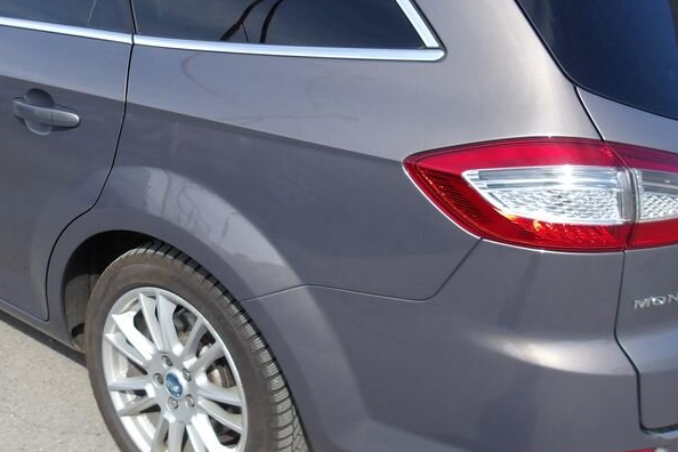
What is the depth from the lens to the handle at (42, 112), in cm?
208.6
